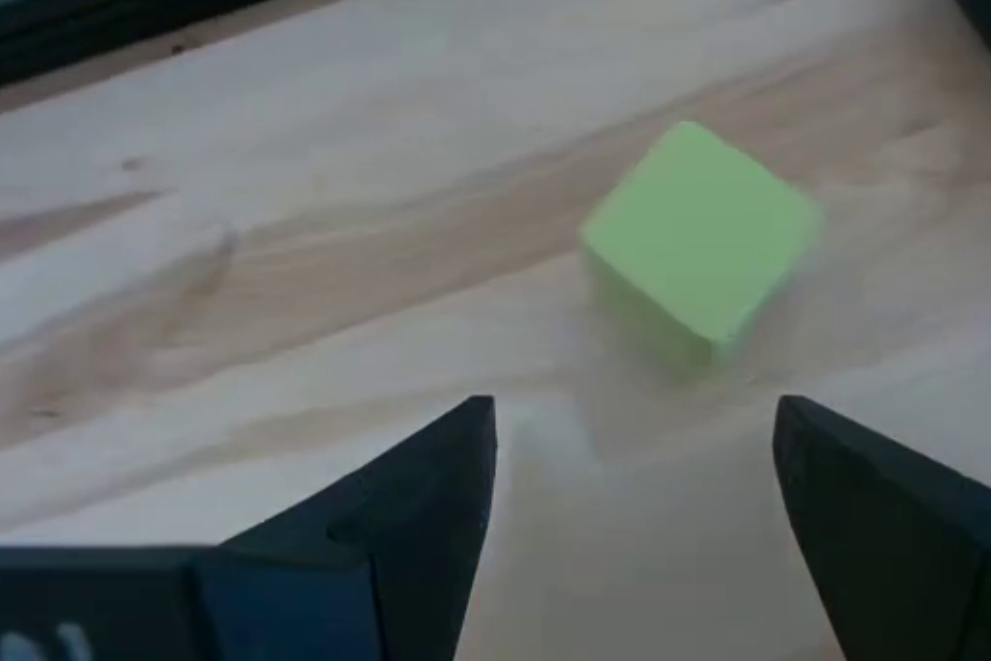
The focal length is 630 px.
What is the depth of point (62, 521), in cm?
13.1
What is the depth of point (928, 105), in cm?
14.2
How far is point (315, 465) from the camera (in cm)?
13.0
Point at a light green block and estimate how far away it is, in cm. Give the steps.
Pixel: (698, 234)
Opposite edges: (616, 188), (766, 299)
Size in pixels = sqrt((766 - 616)**2 + (299 - 188)**2) = 187 px
Real size ~ 3.2 cm
Distance = focal length * real size / size in pixels = 630 * 3.2 / 187 = 10.8 cm
